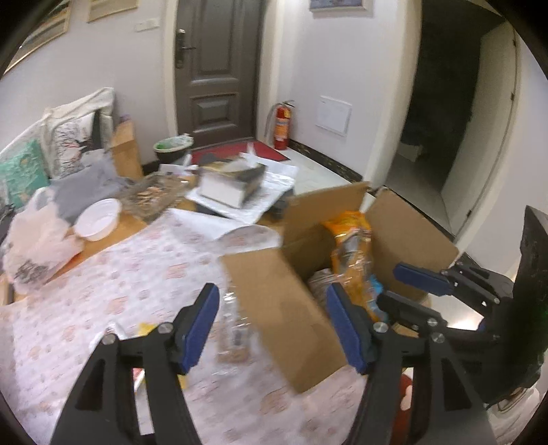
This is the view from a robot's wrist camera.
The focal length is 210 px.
The point at (267, 99) nearer to the lens than the point at (262, 341)?
no

How far away does the point at (282, 385) sit from the point where this was shot in cm? A rough figure will do.
approx. 22 centimetres

Is the point at (116, 131) nearer the camera than the point at (120, 299), or is it the reverse?
the point at (120, 299)

What's the camera depth reading for the point at (256, 67) in cm? A rough figure will do.
approx. 162 centimetres

i need the depth for the point at (329, 57)
(in cm) A rough figure will do.
approx. 119 centimetres

How distant is the point at (282, 385) from the point at (120, 299) in cm? A rough figure will do.
approx. 30 centimetres

Distance from the point at (267, 99) to the point at (329, 57) in cm? A rough figure will do.
approx. 77 centimetres

